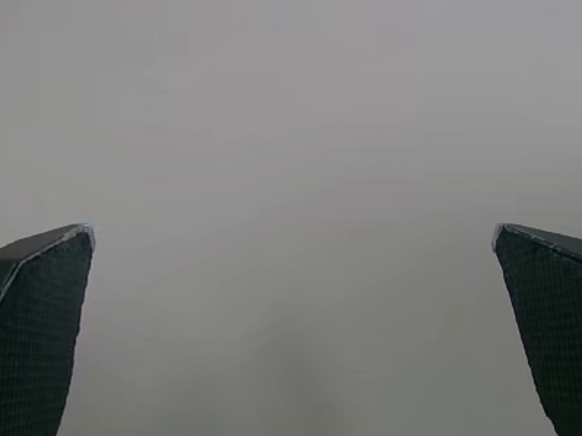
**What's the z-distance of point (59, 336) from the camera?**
82 mm

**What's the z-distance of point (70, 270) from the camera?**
88 mm

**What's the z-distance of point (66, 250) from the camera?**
86 mm

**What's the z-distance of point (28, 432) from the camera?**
70 mm

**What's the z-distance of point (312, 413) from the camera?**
155 mm

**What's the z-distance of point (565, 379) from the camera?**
85 mm

